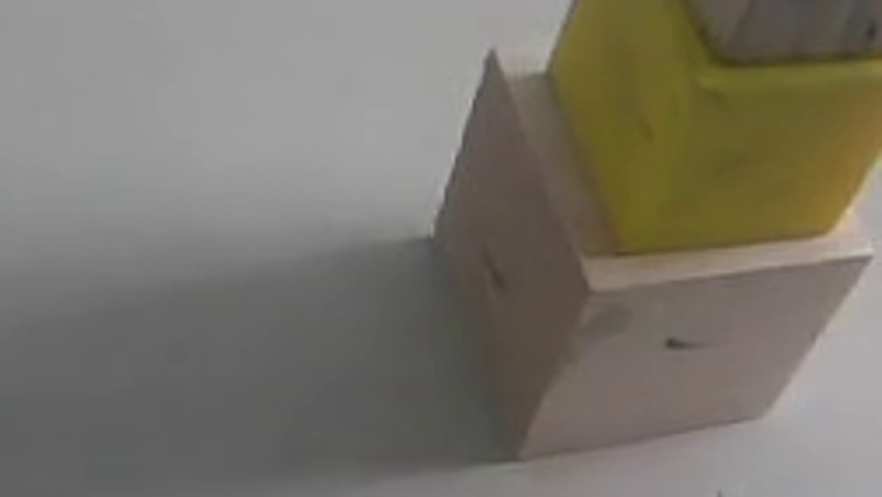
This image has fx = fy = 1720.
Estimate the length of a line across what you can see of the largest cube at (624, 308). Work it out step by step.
Real span ≈ 10.6 cm
Endpoints: (441, 217), (782, 387)
Span in pixels = √((782 − 441)² + (387 − 217)²) = 381 px
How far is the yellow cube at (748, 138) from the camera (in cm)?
41.8
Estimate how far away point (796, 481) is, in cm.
48.2
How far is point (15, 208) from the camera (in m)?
0.468
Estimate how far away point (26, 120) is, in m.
0.486
